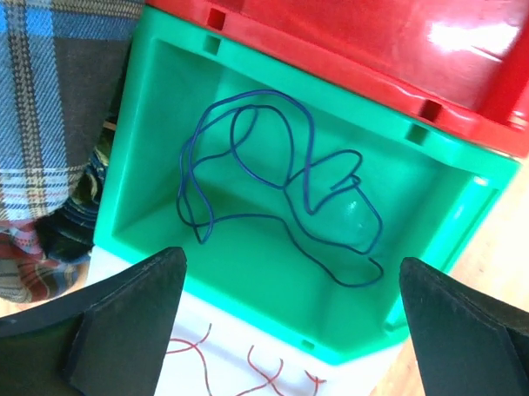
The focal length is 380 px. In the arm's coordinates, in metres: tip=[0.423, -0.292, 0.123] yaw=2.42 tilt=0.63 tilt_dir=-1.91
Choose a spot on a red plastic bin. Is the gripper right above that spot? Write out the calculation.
Red plastic bin: at (466, 62)
Going straight down, the gripper lands at: (332, 200)
Error right in the picture ≈ 0.068 m
Error up in the picture ≈ 0.081 m
Picture right, in the arm's axes = (cos(yaw), sin(yaw)) = (cos(2.42), sin(2.42)) = (-0.751, 0.661)
Picture up, in the arm's axes = (-sin(yaw), cos(yaw)) = (-0.661, -0.751)
Move = error right × picture right + error up × picture up = 0.068 × (-0.751, 0.661) + 0.081 × (-0.661, -0.751) = (-0.105, -0.016) m
New position = tip + move = (0.423, -0.292) + (-0.105, -0.016) = (0.318, -0.308) m
Distance to move = √((-0.105)² + (-0.016)²) = 0.106 m
Lined up (within 0.02 m)? 0.106 ≥ 0.02, so no
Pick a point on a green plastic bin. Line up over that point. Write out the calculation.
Green plastic bin: at (436, 180)
Going straight down, the gripper lands at: (332, 200)
Error right in the picture ≈ 0.059 m
Error up in the picture ≈ 0.017 m
Picture right, in the arm's axes = (cos(yaw), sin(yaw)) = (cos(2.42), sin(2.42)) = (-0.751, 0.661)
Picture up, in the arm's axes = (-sin(yaw), cos(yaw)) = (-0.661, -0.751)
Move = error right × picture right + error up × picture up = 0.059 × (-0.751, 0.661) + 0.017 × (-0.661, -0.751) = (-0.056, 0.026) m
New position = tip + move = (0.423, -0.292) + (-0.056, 0.026) = (0.367, -0.266) m
Distance to move = √((-0.056)² + 0.026²) = 0.062 m
Lined up before the move (within 0.02 m)? 0.062 ≥ 0.02, so no
